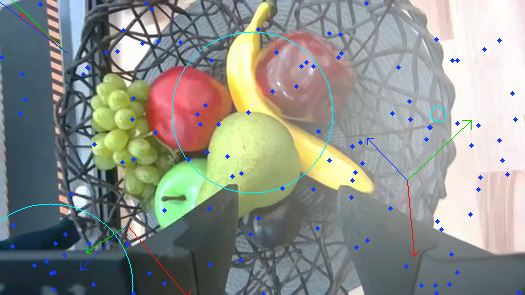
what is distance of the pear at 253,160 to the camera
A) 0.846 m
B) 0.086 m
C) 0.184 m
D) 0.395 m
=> C) 0.184 m
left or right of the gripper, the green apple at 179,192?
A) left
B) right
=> A) left
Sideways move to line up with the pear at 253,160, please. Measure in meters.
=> left: 0.019 m
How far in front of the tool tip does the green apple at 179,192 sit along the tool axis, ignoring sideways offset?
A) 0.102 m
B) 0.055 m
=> A) 0.102 m
